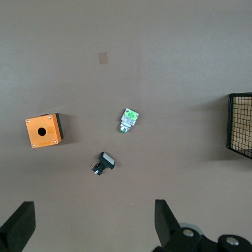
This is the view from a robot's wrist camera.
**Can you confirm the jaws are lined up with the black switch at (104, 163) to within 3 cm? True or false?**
False.

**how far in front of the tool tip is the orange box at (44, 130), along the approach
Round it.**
Around 15 in forward.

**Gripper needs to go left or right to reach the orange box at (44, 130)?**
It's left for the orange box at (44, 130).

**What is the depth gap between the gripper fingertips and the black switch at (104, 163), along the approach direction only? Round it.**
16 in along the approach axis.

